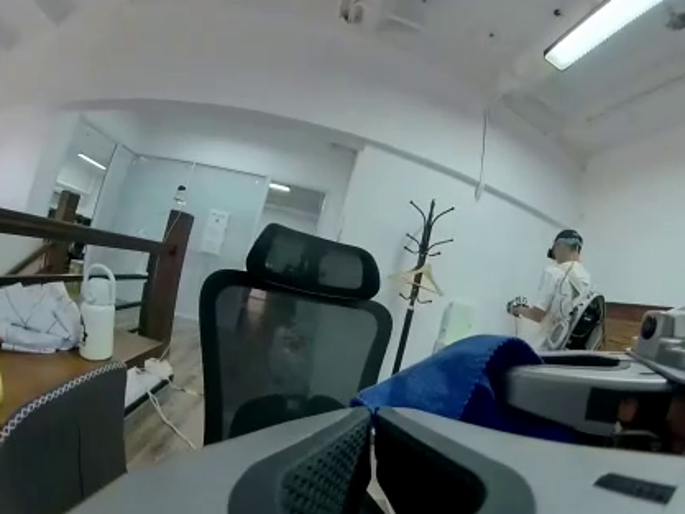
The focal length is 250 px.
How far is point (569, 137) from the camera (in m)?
2.040
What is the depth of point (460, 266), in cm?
197.5
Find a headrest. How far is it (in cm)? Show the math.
Location: (286, 257)
Opposite edges: (253, 248), (378, 283)
Apparent size = sqrt((378 - 253)^2 + (283 - 248)^2) = 130 px
Actual size ≈ 33.7 cm
Depth = focal length * actual size / apparent size = 250 * 33.7 / 130 = 64.8 cm
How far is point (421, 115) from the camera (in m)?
1.813
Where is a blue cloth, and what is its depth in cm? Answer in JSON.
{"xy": [459, 383], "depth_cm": 13.0}
